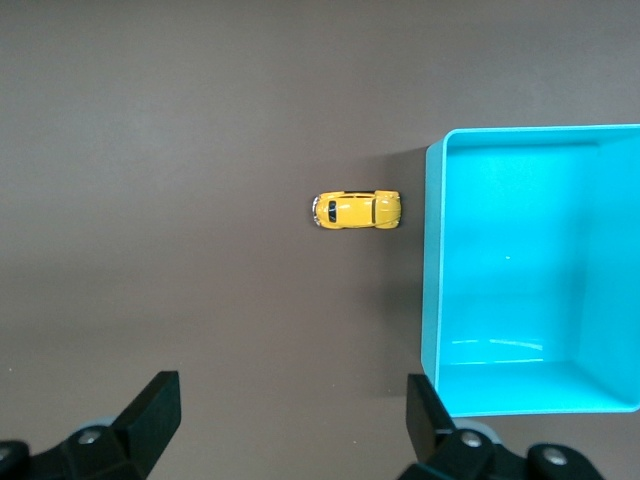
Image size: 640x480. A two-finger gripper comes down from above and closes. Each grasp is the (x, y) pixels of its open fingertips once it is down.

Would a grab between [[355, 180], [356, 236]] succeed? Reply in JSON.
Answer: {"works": true}

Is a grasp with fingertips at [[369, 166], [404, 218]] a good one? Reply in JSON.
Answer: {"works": false, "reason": "slips"}

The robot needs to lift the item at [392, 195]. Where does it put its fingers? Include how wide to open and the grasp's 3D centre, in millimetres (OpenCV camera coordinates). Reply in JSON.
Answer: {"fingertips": [[357, 184], [357, 232]], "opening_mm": 60, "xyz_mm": [44, -41, 486]}

